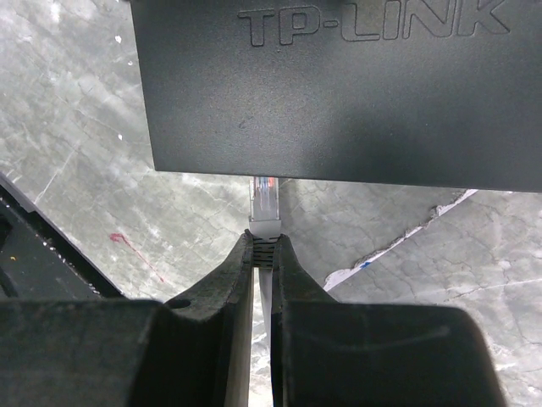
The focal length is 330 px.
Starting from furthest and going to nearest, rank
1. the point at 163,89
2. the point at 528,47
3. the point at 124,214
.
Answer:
1. the point at 124,214
2. the point at 163,89
3. the point at 528,47

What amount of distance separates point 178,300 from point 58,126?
147mm

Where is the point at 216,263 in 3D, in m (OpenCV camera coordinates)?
(-0.032, 0.032, 0.175)

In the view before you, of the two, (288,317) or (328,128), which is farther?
(328,128)

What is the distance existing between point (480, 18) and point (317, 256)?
0.107 metres

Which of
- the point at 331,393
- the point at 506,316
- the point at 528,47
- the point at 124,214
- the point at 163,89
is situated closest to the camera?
the point at 331,393

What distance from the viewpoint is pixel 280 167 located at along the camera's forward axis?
4.72 inches

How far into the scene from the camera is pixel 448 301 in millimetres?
146

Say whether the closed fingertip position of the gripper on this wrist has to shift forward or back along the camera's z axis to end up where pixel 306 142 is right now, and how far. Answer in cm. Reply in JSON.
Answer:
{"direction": "back", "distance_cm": 3.4}

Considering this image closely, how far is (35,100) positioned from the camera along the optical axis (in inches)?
6.77

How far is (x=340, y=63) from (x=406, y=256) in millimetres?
86

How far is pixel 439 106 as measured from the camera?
10.3 centimetres

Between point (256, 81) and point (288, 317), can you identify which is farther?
point (256, 81)

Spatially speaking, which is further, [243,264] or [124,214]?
[124,214]

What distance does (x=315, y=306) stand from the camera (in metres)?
0.034

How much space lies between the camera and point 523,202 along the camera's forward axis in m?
0.124

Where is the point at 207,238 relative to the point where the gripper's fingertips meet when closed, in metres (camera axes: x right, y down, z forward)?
(-0.031, 0.000, 0.021)

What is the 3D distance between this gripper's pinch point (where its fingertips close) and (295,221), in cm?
1.7

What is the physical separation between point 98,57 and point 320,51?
11.0 centimetres

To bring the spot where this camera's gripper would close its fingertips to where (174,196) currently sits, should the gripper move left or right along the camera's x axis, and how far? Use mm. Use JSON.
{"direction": "left", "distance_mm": 46}

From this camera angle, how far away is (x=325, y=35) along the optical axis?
102 mm

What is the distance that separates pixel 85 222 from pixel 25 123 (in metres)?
0.061

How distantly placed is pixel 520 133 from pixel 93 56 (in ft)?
0.573

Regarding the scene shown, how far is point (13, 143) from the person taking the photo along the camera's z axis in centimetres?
18.7

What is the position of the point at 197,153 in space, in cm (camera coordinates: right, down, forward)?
(-2.9, -1.8, 12.3)

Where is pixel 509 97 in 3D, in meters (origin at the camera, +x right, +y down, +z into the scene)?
(0.069, -0.031, 0.098)

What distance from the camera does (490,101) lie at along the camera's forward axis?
100 mm
